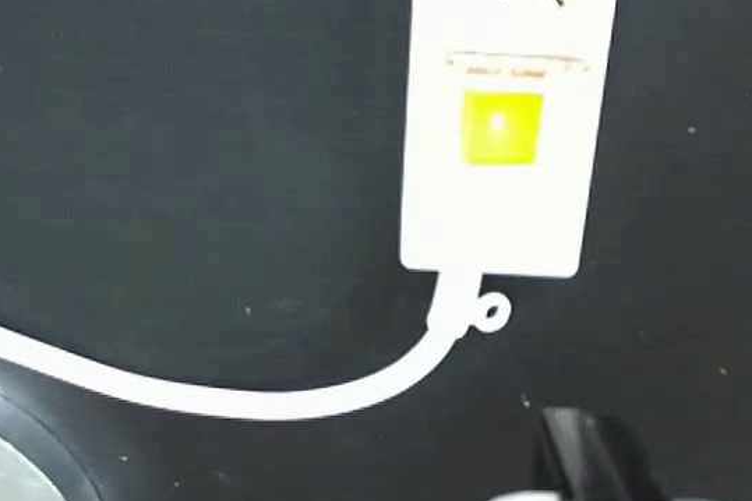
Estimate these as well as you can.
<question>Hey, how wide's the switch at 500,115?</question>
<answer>around 2.0 cm</answer>
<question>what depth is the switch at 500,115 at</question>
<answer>around 26.4 cm</answer>
